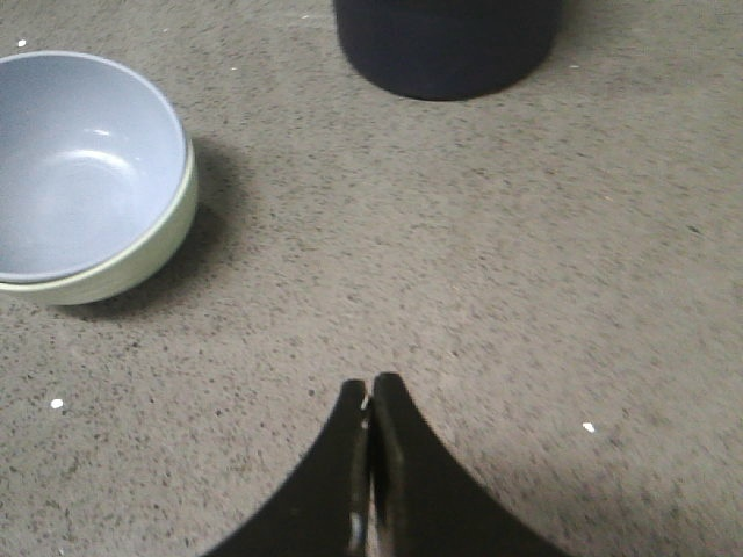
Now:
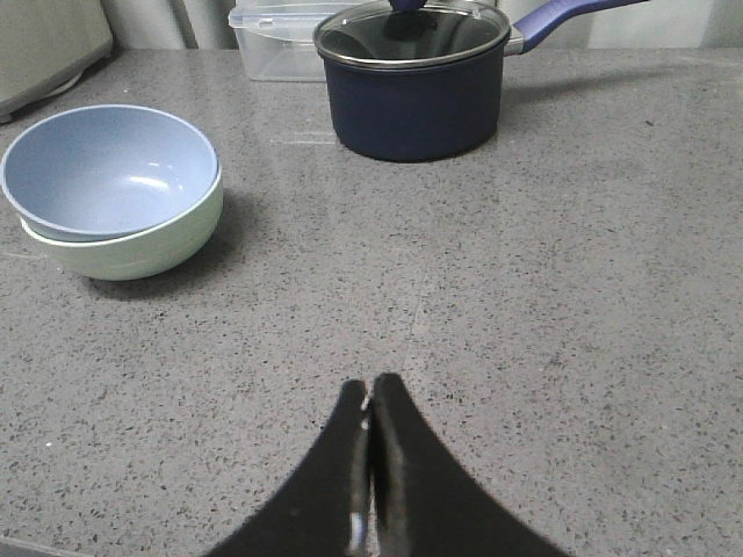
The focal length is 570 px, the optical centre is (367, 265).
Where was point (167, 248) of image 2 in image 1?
[131, 273]
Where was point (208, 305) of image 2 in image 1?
[190, 333]
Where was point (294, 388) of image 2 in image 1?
hidden
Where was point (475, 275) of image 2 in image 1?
[518, 298]
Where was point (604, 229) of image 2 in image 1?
[686, 227]
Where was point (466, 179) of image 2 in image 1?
[510, 132]
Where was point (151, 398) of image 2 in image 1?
[130, 473]
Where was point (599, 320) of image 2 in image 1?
[673, 381]
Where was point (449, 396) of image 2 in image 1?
hidden
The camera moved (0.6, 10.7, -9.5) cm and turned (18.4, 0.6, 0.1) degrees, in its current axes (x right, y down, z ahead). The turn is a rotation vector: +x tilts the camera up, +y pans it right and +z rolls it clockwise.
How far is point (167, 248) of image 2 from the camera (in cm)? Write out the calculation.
In image 1: (131, 273)
Lens distortion: small
With the camera's turn undone = (131, 273) rotated by (-18.4, -0.6, -0.1) degrees = (110, 464)
Parallax in y = 464 - 248 = 216 px
Pixels from centre = 464 - 265 = 199 px
Depth = (focal length * move down - pixels from centre * move ahead) / parallax = (570 * 10.7 - 199 * (-9.5)) / 216 = (6099 - (-1890.5)) / 216 = 7989.5 / 216 = 37.0 cm
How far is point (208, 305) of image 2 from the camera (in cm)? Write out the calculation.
In image 1: (190, 333)
Lens distortion: small
With the camera's turn undone = (190, 333) rotated by (-18.4, -0.6, -0.1) degrees = (166, 534)
Parallax in y = 534 - 305 = 229 px
Pixels from centre = 534 - 265 = 269 px
Depth = (focal length * move down - pixels from centre * move ahead) / parallax = (570 * 10.7 - 269 * (-9.5)) / 229 = (6099 - (-2555.5)) / 229 = 8654.5 / 229 = 37.8 cm
